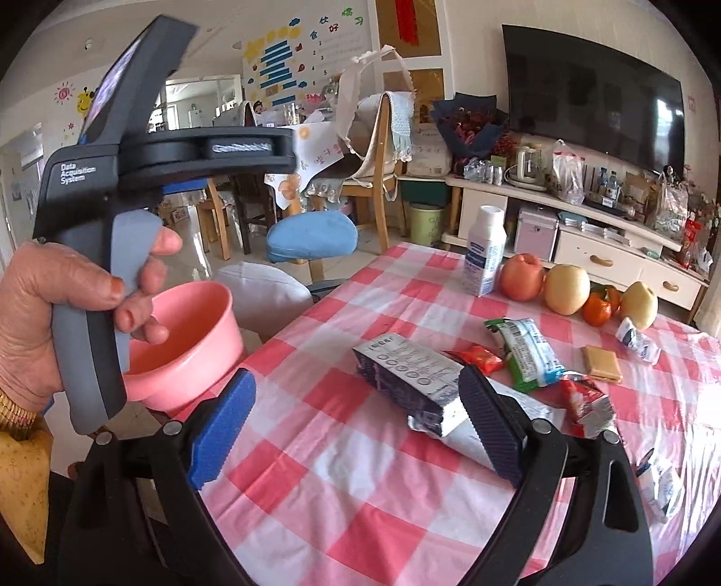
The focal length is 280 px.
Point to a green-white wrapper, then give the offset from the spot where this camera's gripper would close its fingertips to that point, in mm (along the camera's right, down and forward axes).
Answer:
(527, 352), offset (192, 29, 134)

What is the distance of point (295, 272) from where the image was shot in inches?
57.84

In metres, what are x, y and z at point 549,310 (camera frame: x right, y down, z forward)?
(0.304, 0.026, 0.356)

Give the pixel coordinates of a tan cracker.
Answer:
(602, 363)

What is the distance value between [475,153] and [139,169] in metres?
1.537

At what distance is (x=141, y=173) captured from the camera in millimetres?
76

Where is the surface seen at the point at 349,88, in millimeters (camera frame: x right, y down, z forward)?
(-35, -962, 1030)

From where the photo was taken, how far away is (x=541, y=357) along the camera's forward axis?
10.05 inches

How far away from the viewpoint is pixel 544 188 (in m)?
1.101

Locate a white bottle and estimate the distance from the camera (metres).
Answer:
(487, 256), 0.363 metres

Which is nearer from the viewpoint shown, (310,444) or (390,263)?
(310,444)

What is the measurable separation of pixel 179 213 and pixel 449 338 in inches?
143.79

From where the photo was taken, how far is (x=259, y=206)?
1.670m

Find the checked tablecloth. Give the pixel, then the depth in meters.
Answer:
(343, 487), 0.184 meters

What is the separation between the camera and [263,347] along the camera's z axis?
0.334 m

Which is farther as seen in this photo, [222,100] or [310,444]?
[222,100]

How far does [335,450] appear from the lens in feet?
0.707

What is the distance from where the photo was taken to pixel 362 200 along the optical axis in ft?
6.447

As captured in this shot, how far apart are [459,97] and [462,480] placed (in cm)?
174.8

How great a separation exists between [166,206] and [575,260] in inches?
153.23

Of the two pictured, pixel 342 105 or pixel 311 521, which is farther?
pixel 342 105

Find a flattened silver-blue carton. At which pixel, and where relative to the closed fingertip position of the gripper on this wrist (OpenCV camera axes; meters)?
(406, 374), offset (0.041, 0.032, 0.095)

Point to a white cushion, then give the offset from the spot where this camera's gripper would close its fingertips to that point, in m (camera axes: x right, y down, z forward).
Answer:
(262, 288), offset (-0.171, -0.047, 0.347)
